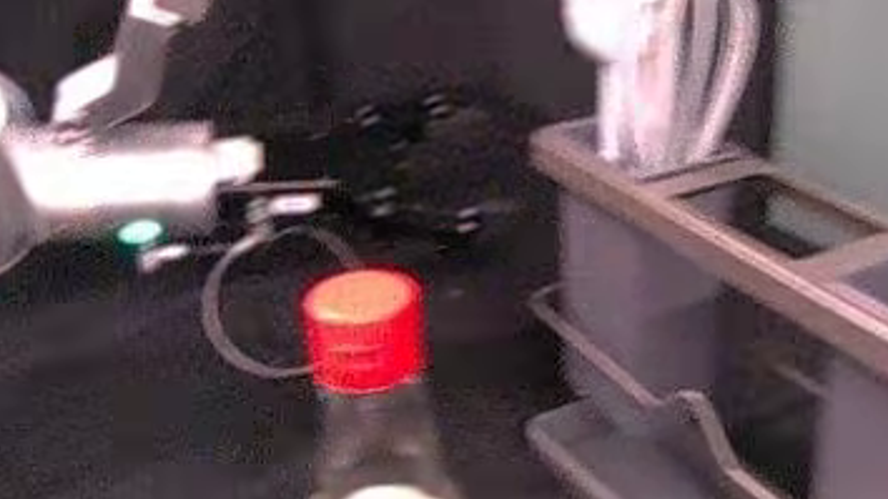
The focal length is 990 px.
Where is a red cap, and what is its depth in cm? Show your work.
Location: (359, 314)
Endpoints: (358, 270), (370, 393)
Size in the image = √((370 - 358)² + (393 - 270)²) = 124 px
Physical size ≈ 3.4 cm
Distance from the camera = focal length × physical size / size in the image = 990 × 3.4 / 124 = 27.1 cm
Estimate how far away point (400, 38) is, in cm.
97.7
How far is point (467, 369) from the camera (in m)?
0.543
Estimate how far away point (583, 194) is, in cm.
40.6
